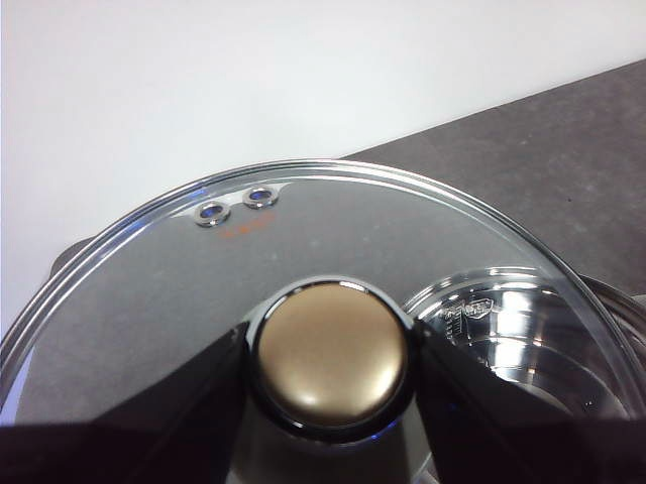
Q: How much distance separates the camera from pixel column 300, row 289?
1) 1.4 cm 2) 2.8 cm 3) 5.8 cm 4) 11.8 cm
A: 4)
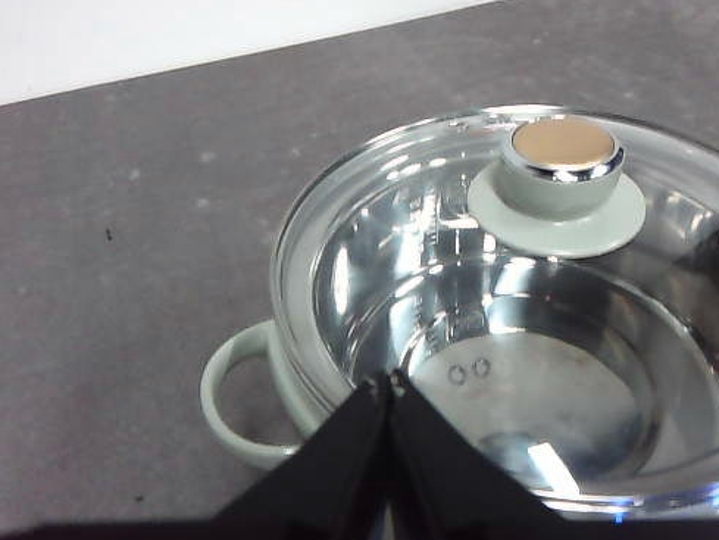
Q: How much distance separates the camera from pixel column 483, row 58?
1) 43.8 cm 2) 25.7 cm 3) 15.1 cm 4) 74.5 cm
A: 4)
